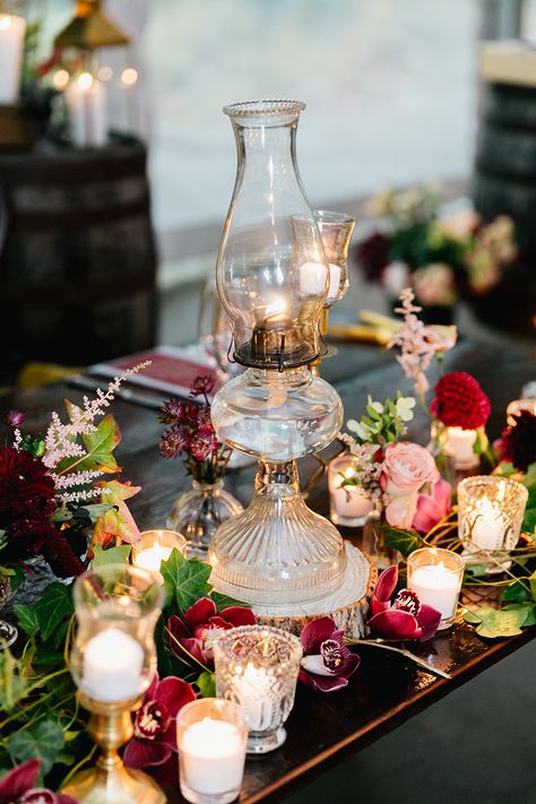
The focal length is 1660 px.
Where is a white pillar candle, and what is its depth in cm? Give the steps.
Position in the image: (112, 666)
Opposite edges: (109, 701), (117, 628)
Apparent size = sqrt((117 - 109)^2 + (701 - 628)^2) = 73 px
Real size ≈ 5.3 cm
Depth = focal length * real size / apparent size = 1660 * 5.3 / 73 = 120.5 cm
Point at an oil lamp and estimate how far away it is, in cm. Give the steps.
Position in the image: (274, 369)
Opposite edges: (267, 101), (281, 603)
Apparent size = sqrt((281 - 267)^2 + (603 - 101)^2) = 502 px
Real size ≈ 42.8 cm
Depth = focal length * real size / apparent size = 1660 * 42.8 / 502 = 141.5 cm
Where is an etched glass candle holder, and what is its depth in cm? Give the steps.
Position in the image: (259, 680)
Opposite edges: (251, 625), (269, 750)
Apparent size = sqrt((269 - 251)^2 + (750 - 625)^2) = 126 px
Real size ≈ 9.7 cm
Depth = focal length * real size / apparent size = 1660 * 9.7 / 126 = 127.8 cm
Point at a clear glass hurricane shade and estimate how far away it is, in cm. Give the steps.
Position in the image: (270, 243)
Opposite edges: (264, 101), (279, 368)
Apparent size = sqrt((279 - 264)^2 + (368 - 101)^2) = 267 px
Real size ≈ 22.7 cm
Depth = focal length * real size / apparent size = 1660 * 22.7 / 267 = 141.1 cm
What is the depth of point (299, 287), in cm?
141.4
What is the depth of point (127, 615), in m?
1.194
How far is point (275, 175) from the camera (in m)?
1.410
